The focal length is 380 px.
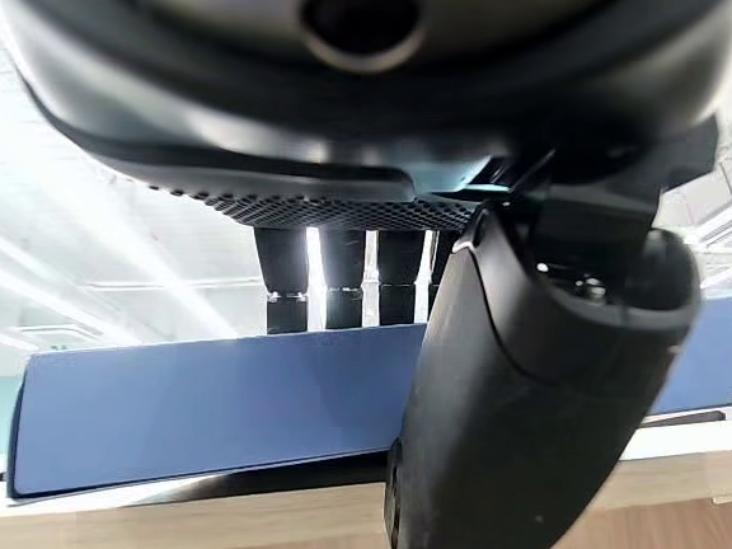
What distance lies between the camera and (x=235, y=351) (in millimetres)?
105

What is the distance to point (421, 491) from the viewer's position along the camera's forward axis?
7.6 cm

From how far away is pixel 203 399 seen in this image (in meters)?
0.10

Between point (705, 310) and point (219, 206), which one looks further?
point (705, 310)

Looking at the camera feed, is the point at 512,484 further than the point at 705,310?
No

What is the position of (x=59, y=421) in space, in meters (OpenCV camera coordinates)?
(-0.076, 0.036, 0.095)

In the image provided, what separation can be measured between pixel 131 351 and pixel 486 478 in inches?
3.68

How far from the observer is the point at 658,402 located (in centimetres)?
10.5

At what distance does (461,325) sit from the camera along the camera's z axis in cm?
6.4

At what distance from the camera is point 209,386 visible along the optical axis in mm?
101

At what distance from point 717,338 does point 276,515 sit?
14.5 centimetres

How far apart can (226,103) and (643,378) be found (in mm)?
69

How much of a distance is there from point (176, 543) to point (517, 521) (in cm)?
10.1

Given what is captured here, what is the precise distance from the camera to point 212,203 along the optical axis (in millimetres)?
79

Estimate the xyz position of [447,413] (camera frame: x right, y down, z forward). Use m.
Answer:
(0.015, 0.025, 0.068)

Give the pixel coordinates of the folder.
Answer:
(209,407)

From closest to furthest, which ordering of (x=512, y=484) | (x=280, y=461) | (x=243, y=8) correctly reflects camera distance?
(x=243, y=8), (x=512, y=484), (x=280, y=461)

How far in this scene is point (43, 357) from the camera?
10.2cm
